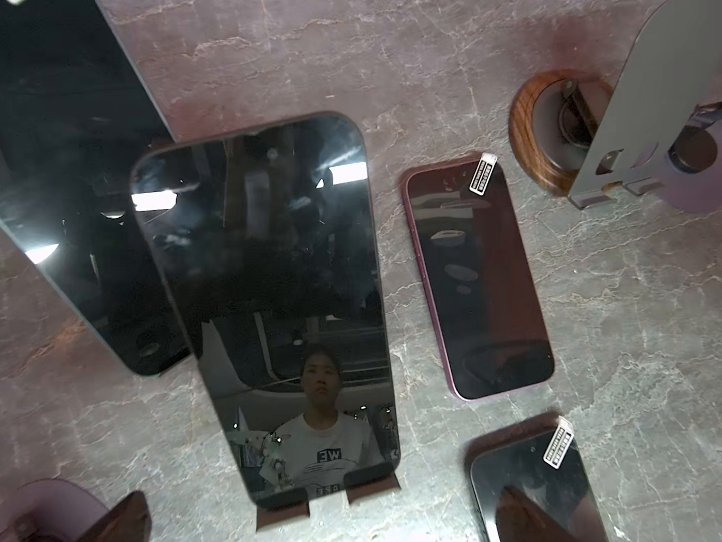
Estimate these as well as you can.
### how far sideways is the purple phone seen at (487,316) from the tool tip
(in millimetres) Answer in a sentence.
The left/right displacement of the purple phone seen at (487,316) relative to the tool tip is 110 millimetres to the right.

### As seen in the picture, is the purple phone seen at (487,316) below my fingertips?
No.

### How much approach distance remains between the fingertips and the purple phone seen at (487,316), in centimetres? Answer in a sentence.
The along-axis distance from the fingertips to the purple phone seen at (487,316) works out to 14.0 centimetres.

